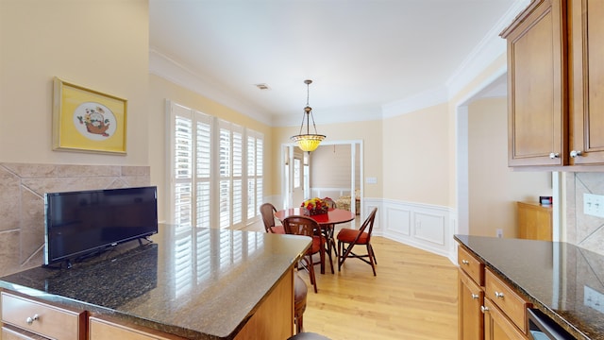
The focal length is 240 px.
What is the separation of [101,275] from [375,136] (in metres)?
4.67

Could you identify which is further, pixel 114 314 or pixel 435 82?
pixel 435 82

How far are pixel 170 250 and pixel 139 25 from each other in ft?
4.93

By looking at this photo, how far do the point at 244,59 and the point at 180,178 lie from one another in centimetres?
163

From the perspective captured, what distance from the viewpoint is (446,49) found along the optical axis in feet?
8.56

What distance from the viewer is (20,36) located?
42.5 inches

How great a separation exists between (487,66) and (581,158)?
195cm

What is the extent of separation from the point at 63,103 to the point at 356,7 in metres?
2.04

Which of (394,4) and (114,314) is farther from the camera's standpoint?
(394,4)

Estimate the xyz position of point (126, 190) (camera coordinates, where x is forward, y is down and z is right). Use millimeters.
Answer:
(1377, 117, -1009)

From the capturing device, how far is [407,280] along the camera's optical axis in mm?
2902

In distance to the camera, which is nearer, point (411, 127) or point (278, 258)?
point (278, 258)

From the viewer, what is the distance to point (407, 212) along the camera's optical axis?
4328 mm

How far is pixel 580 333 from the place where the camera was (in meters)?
0.70

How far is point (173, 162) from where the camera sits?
2.83 m

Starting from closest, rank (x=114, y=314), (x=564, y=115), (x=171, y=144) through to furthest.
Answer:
(x=114, y=314) → (x=564, y=115) → (x=171, y=144)

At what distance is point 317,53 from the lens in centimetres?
264

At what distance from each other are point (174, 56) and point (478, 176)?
4.33 meters

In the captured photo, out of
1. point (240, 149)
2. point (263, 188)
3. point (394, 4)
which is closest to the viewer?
point (394, 4)

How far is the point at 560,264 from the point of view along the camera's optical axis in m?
1.17

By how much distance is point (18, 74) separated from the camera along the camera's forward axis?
1.08 metres

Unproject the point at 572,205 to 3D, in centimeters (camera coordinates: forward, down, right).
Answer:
(144, 21, 163)

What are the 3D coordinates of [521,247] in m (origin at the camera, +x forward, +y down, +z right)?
(1.42, 0.46, 1.31)
